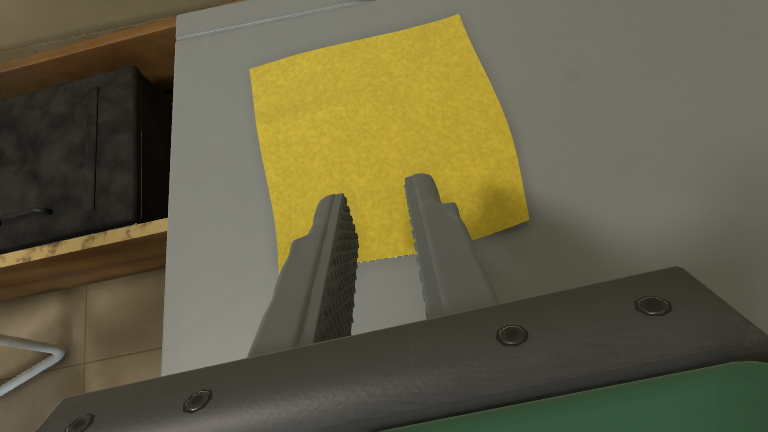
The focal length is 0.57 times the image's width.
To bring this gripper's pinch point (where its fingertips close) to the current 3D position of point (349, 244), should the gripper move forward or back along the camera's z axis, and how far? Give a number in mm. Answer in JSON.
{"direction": "back", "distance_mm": 21}

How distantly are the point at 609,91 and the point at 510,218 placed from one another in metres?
0.094

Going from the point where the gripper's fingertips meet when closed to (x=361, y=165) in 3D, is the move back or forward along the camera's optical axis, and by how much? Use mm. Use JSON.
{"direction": "forward", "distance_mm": 71}

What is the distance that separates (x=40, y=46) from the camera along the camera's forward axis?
125.7 centimetres

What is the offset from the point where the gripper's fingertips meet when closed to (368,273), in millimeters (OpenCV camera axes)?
(-7, 33, 54)

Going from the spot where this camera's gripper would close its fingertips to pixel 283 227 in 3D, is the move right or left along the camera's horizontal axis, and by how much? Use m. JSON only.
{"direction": "left", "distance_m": 0.056}

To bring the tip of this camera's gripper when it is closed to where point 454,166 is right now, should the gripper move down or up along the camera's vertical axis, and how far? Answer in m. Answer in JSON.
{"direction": "up", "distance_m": 0.025}

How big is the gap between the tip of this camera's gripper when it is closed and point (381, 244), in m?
0.058

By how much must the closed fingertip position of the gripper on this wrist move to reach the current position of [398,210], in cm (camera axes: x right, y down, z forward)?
(0.9, -0.1, 6.0)

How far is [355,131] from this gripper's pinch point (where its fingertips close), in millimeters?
93

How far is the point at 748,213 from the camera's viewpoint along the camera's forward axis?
0.219 meters

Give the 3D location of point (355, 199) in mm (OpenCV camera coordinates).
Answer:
(-16, -9, 252)

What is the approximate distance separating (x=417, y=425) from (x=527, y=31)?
0.865 feet

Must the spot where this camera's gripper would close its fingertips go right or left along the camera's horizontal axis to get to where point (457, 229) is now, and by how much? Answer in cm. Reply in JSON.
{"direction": "right", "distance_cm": 2.2}

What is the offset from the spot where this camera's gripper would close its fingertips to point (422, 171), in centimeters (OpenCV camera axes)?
(2.3, -2.3, 6.4)

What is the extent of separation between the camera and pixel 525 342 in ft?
0.213

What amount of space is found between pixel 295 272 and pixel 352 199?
0.129 meters

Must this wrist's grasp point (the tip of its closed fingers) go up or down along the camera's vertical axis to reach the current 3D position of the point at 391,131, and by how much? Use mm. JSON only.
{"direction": "up", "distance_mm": 47}

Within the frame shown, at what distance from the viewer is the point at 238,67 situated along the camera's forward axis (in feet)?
0.956

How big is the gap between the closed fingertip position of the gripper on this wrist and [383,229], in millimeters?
59
